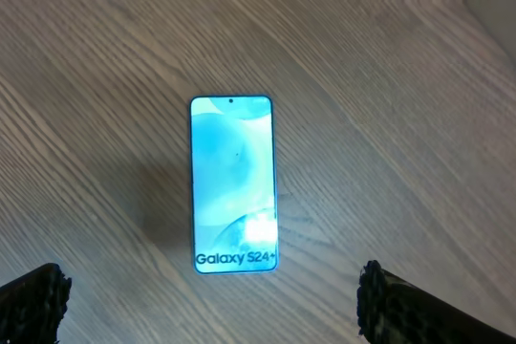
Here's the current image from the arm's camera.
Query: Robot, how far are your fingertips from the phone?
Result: From the end effector fingertips to the phone it is 184 mm.
